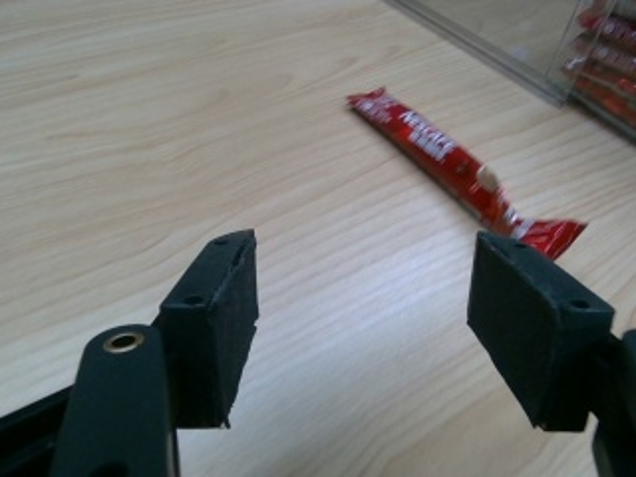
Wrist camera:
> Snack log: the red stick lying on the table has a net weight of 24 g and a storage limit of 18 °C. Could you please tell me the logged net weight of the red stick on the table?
24 g
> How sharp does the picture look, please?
Rather soft and slightly blurry
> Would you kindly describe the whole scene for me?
Two black gripper fingers reach in from the bottom of the view over a pale, wood-grained surface. A slim red wrapped stick with white lettering lies beyond them, towards the right. In the top right corner, part of a clear container holds more red packets.
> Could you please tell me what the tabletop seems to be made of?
Light wood or wood-effect laminate
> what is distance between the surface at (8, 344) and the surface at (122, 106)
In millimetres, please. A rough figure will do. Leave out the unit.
146
